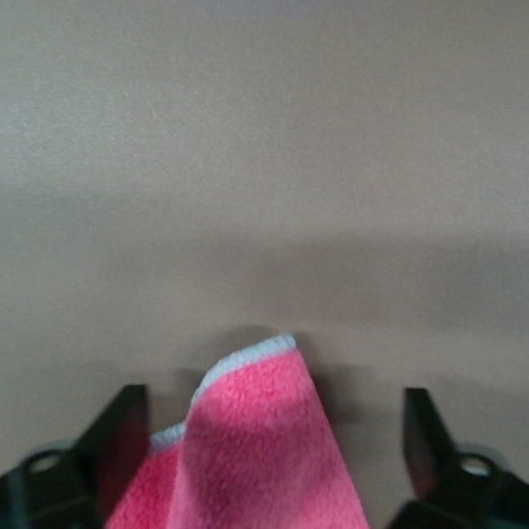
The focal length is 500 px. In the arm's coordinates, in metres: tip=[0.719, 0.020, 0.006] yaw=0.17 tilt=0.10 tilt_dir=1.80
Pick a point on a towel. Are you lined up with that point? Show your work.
Towel: at (251, 462)
Going straight down, the gripper lands at: (280, 404)
Gap right in the picture ≈ -0.006 m
Gap up in the picture ≈ -0.007 m
Picture right, in the arm's axes = (cos(yaw), sin(yaw)) = (cos(0.17), sin(0.17)) = (0.986, 0.169)
Picture up, in the arm's axes = (-sin(yaw), cos(yaw)) = (-0.169, 0.986)
Move = gap right × picture right + gap up × picture up = -0.006 × (0.986, 0.169) + (-0.007) × (-0.169, 0.986) = (-0.005, -0.008) m
Target = tip + move = (0.719, 0.020) + (-0.005, -0.008) = (0.714, 0.012) m
Length of the move = √((-0.005)² + (-0.008)²) = 0.009 m
Lined up (within 0.02 m)? 0.009 < 0.02, so yes
